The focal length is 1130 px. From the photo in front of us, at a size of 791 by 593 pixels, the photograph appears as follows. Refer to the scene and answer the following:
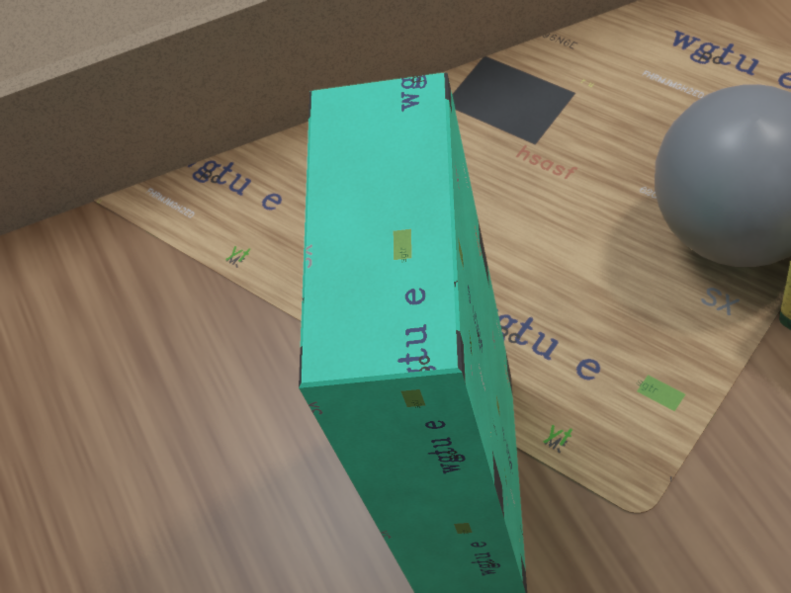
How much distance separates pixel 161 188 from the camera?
51.0 centimetres

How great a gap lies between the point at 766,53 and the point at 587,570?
0.241 metres

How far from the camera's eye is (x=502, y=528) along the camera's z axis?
0.322 meters

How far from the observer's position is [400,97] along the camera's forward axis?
11.19 inches

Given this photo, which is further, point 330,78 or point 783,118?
point 330,78

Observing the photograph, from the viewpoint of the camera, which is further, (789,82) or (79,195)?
(79,195)

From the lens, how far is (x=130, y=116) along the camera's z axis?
480 millimetres

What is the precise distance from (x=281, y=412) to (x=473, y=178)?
5.10 inches

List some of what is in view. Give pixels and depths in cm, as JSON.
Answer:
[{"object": "ball", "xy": [730, 176], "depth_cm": 38.6}]

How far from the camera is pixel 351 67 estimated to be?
496mm

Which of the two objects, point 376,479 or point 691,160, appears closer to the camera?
point 376,479

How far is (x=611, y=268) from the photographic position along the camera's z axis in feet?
1.459

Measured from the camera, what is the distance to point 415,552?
0.339m

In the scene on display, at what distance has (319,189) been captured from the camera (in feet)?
0.898

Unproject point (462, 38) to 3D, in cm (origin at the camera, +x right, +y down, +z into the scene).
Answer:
(3.0, -11.5, 50.1)

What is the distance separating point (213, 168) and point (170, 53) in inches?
2.59

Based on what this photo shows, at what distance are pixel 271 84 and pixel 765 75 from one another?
211 millimetres

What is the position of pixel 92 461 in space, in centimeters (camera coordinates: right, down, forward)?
(-11.9, 6.5, 44.3)
